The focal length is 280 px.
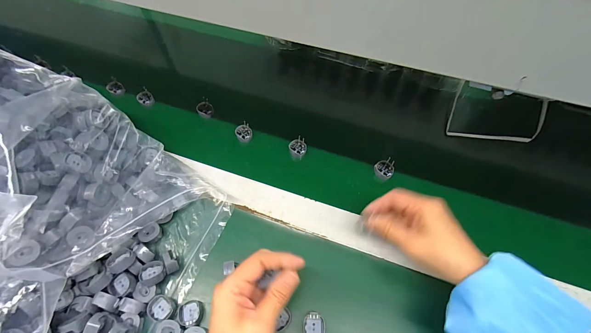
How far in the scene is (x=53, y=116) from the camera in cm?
34.1

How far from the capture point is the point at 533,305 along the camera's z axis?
0.789 feet

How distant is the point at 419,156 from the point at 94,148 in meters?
0.656

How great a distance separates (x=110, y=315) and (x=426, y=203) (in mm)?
371

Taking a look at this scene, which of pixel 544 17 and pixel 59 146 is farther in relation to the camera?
pixel 544 17

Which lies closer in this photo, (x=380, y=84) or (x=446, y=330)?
(x=446, y=330)

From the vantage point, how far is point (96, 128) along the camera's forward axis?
1.200ft

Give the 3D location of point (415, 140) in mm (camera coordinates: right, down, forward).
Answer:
(290, -64, 668)

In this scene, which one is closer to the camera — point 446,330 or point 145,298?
point 446,330

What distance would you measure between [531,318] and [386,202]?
0.159 meters

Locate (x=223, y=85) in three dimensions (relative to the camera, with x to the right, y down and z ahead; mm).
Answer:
(-248, -278, 944)

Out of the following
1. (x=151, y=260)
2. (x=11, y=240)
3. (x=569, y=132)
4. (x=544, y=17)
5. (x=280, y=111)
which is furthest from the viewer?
(x=280, y=111)

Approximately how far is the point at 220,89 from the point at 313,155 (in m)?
0.618

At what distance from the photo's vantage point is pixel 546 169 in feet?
2.090

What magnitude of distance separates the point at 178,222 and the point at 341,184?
248mm

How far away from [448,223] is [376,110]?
41.1 centimetres

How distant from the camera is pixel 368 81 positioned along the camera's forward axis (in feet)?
2.020

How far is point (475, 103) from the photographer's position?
0.586 metres

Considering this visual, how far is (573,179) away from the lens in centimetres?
61.6

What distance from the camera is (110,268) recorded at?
32.0 centimetres

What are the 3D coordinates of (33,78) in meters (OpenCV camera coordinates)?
(-0.330, -0.111, 0.347)

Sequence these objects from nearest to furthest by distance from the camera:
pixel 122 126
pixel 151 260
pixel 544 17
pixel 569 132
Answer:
1. pixel 151 260
2. pixel 122 126
3. pixel 544 17
4. pixel 569 132

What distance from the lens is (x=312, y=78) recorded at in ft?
2.184
